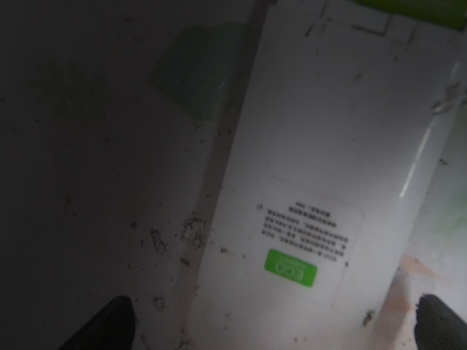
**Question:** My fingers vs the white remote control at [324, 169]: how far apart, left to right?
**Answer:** 1.4 centimetres to the right

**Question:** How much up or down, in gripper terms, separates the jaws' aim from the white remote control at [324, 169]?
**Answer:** 4.2 centimetres up

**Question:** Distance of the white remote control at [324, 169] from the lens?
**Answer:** 8.6 centimetres

